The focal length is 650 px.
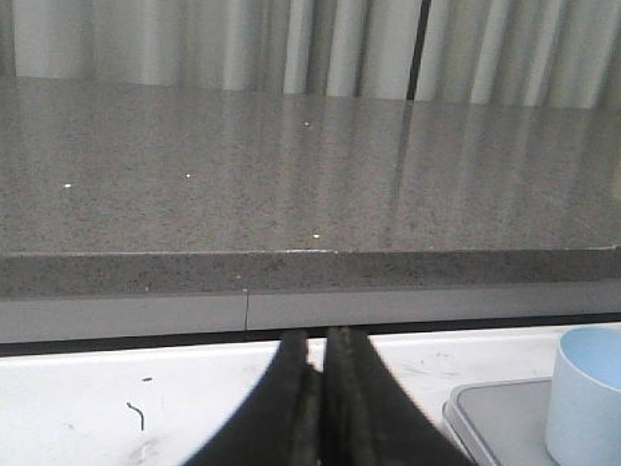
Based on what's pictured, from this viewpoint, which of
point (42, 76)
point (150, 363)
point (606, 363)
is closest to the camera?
point (606, 363)

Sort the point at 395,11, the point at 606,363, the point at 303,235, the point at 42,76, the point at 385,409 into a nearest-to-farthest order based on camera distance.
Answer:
the point at 385,409, the point at 606,363, the point at 303,235, the point at 42,76, the point at 395,11

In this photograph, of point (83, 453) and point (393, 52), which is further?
point (393, 52)

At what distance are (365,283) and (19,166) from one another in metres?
0.398

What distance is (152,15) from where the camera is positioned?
3.575 ft

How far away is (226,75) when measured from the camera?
45.81 inches

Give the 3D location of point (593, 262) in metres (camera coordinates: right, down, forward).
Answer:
(0.289, 0.030, 0.664)

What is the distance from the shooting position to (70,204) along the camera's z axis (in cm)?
63.7

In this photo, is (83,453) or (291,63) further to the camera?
(291,63)

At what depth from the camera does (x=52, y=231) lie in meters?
0.578

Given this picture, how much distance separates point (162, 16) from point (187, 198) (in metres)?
0.542

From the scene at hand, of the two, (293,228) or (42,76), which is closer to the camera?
(293,228)

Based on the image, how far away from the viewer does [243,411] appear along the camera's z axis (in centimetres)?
9.2

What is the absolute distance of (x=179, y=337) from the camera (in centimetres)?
60.6

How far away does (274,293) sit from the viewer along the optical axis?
1.983 ft

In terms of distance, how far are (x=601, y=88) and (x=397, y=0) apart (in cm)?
48.8

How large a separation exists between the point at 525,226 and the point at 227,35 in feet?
2.180

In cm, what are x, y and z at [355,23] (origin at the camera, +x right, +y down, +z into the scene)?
(8.2, -37.7, 117.6)

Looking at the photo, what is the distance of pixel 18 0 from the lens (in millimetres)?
1041

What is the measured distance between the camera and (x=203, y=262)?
0.571 m

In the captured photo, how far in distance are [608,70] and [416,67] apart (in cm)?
40.6

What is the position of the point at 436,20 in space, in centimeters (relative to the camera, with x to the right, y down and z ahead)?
(23.0, -38.9, 119.6)

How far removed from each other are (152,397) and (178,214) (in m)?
0.183
